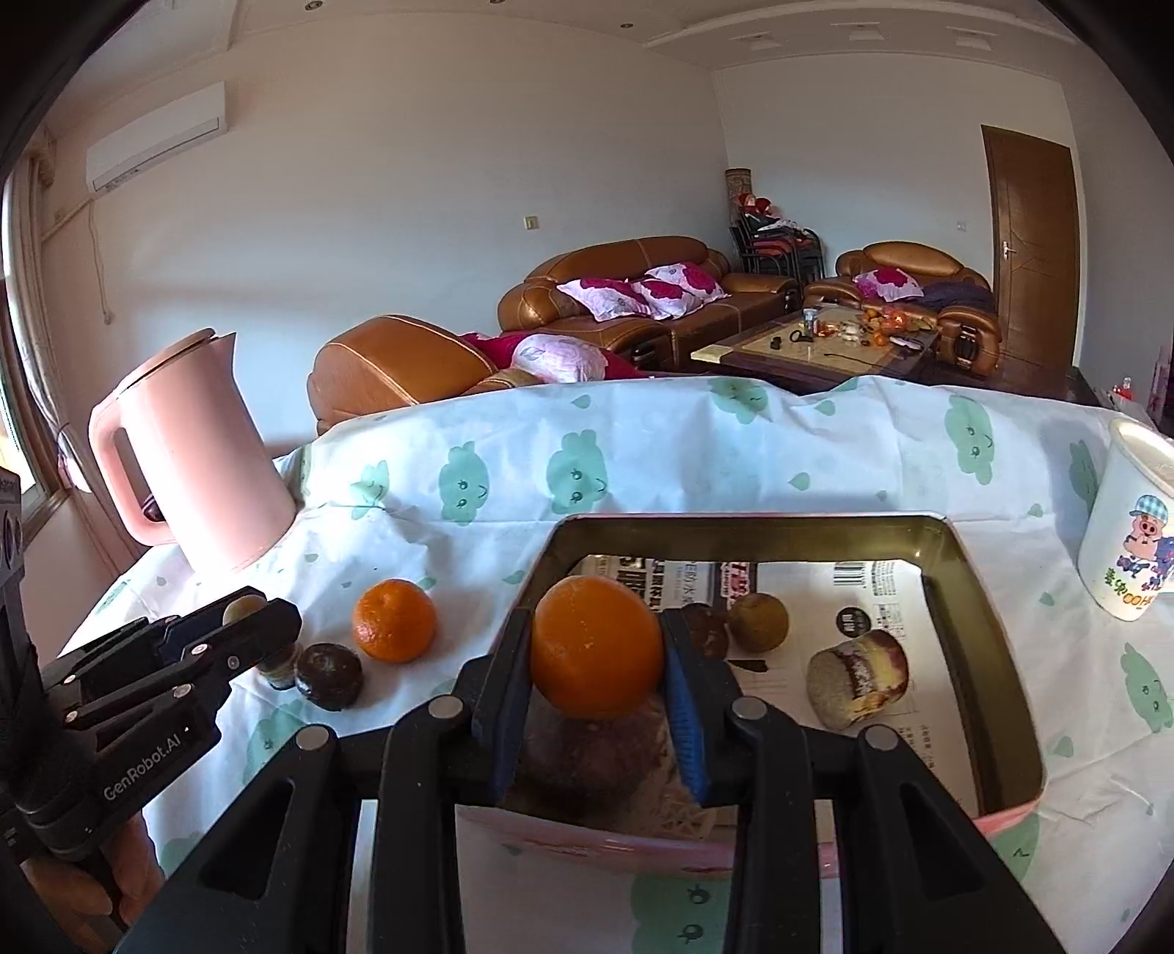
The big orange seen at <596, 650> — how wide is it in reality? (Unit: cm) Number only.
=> 3.1
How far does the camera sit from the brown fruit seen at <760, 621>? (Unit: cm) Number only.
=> 17.8
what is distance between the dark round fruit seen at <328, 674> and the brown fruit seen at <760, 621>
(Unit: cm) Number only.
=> 21.1
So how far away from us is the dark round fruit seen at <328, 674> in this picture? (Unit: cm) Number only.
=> 19.1
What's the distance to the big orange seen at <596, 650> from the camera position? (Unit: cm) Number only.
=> 9.8
